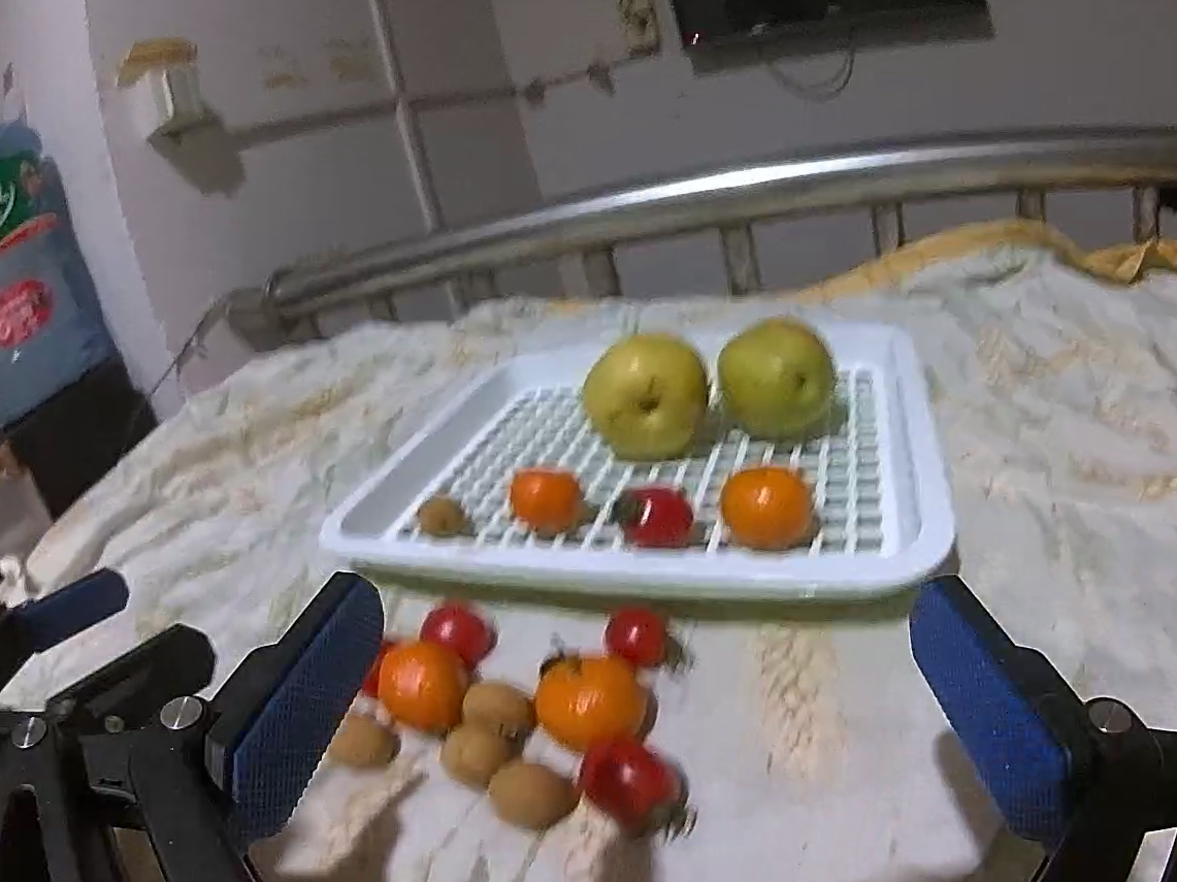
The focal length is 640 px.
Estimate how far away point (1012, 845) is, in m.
0.126
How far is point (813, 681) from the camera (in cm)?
21.1
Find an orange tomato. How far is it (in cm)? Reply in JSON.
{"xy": [767, 510], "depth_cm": 25.8}
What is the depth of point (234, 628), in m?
0.293
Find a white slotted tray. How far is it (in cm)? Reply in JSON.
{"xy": [877, 478], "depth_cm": 30.0}
